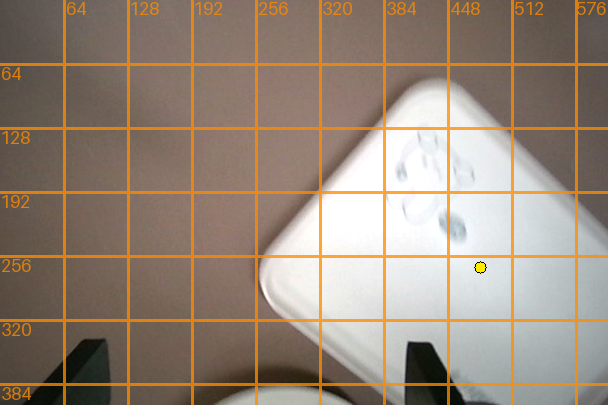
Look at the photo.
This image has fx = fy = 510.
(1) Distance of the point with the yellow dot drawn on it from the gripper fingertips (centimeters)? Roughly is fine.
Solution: 29 cm
